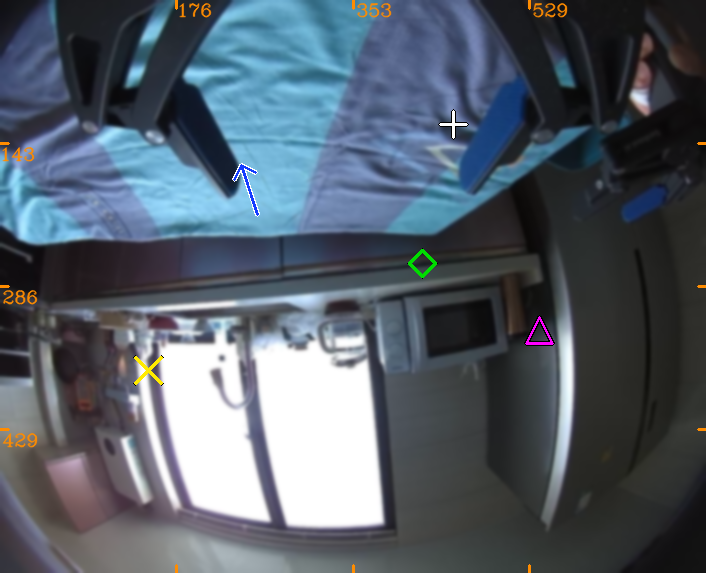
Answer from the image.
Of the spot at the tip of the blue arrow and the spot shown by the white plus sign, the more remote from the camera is the spot at the tip of the blue arrow.
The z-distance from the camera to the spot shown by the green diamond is 70.0 cm.
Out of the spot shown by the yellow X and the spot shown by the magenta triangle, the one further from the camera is the spot shown by the yellow X.
